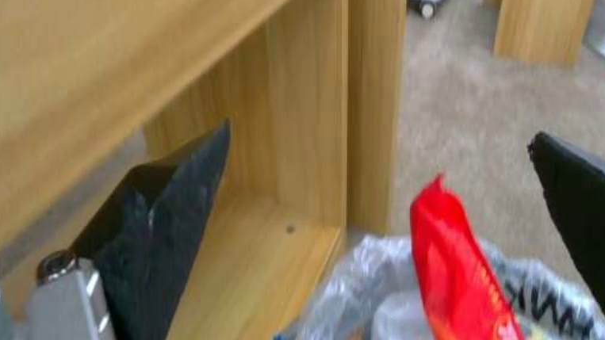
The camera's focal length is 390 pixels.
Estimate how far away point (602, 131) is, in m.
0.943
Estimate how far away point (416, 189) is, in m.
0.822
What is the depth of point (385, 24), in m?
0.543
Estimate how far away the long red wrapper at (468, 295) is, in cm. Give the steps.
Physical size ~ 5.8 cm
Edge pixels: (426, 315), (498, 282)
Size in pixels = sqrt((498 - 426)**2 + (315 - 282)**2) = 79 px
Distance = focal length * physical size / size in pixels = 390 * 5.8 / 79 = 28.6 cm
